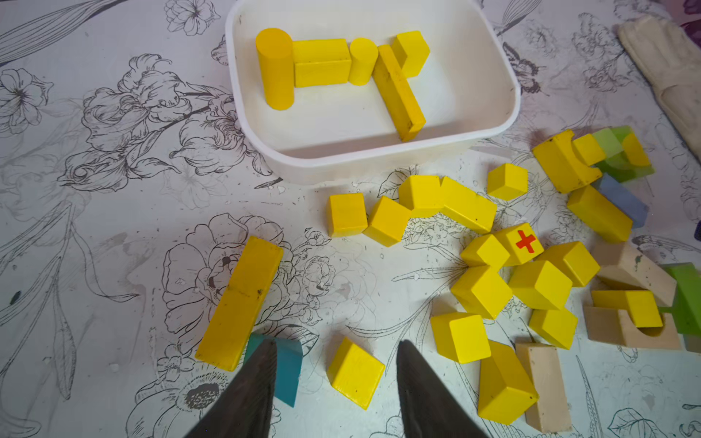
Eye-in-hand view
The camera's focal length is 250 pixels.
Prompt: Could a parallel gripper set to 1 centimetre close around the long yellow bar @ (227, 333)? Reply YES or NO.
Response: NO

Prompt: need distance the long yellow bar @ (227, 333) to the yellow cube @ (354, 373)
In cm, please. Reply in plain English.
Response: approx 10 centimetres

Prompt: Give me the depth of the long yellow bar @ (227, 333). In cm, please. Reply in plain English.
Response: Its depth is about 18 centimetres.

